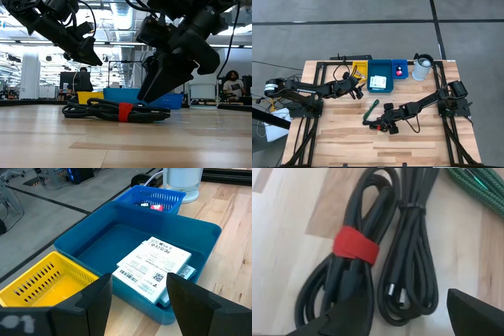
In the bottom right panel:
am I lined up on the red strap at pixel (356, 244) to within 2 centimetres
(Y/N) N
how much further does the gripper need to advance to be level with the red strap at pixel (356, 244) 23 millimetres from the fingertips.
